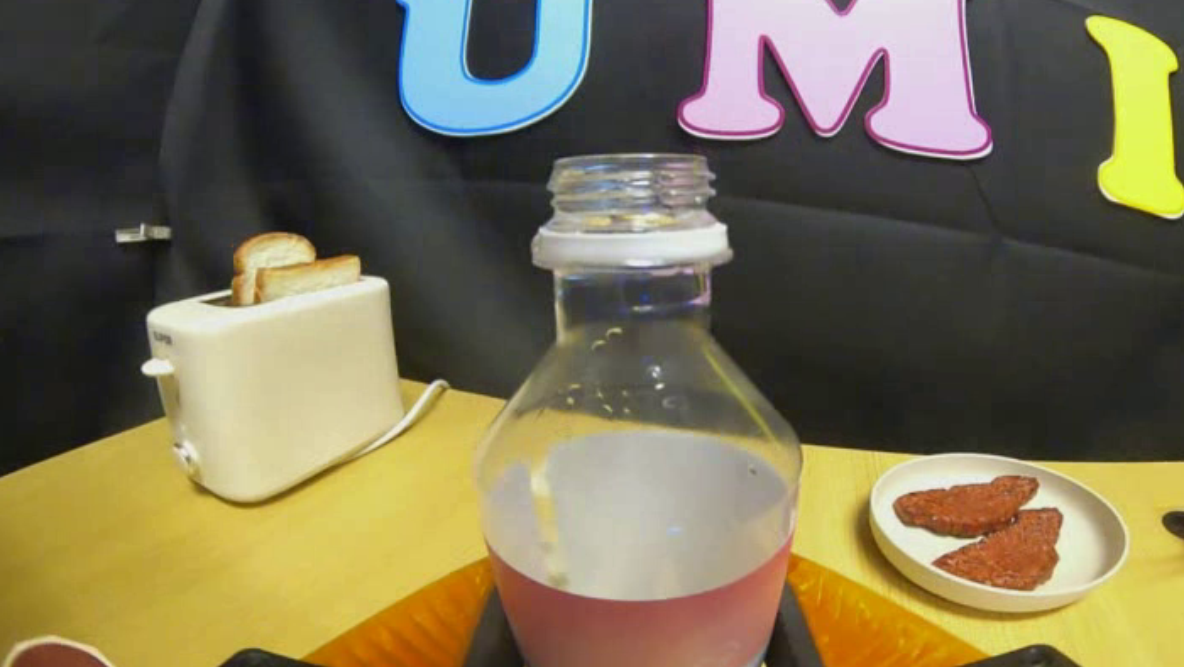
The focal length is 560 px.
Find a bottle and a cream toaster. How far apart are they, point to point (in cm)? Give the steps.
Bottle: pixel (635, 461), depth ≈ 8.4 cm
Cream toaster: pixel (274, 371), depth ≈ 36.7 cm
Offset across the image ≈ 30.0 cm
Depth offset = 36.7 - 8.4 = 28.3 cm
Distance = sqrt(offset across the image^2 + depth offset^2) = sqrt(30.0^2 + 28.3^2) = 41.2 cm
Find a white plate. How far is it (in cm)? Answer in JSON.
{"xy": [1093, 532], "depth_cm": 26.9}
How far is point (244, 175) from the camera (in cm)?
75.9
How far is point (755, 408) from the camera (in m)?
0.096
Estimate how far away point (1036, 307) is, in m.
0.527
